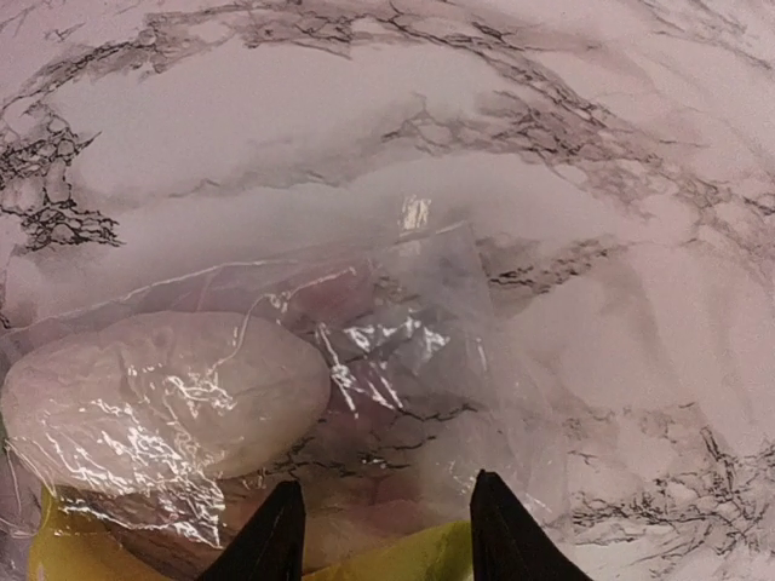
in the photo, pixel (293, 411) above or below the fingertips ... above
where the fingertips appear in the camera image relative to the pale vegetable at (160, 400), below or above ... below
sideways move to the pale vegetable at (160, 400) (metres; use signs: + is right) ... -0.066
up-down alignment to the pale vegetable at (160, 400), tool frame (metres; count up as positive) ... +0.011
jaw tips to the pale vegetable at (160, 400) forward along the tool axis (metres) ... 0.020
